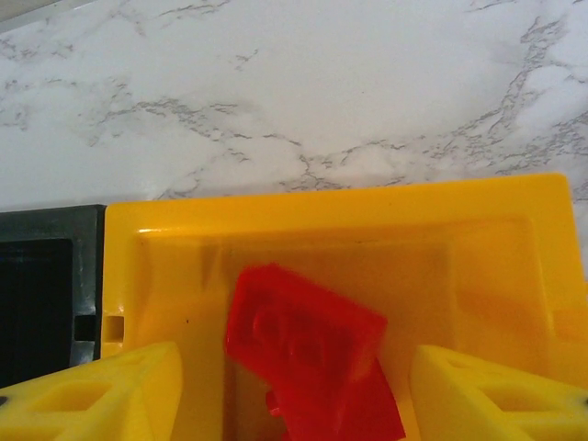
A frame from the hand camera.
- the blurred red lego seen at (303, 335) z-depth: 10.9 centimetres
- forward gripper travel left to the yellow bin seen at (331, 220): 1.4 centimetres
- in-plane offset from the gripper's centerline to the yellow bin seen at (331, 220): right by 0.9 centimetres, up by 3.4 centimetres
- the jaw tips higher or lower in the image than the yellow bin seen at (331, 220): lower
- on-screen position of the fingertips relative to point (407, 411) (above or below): above
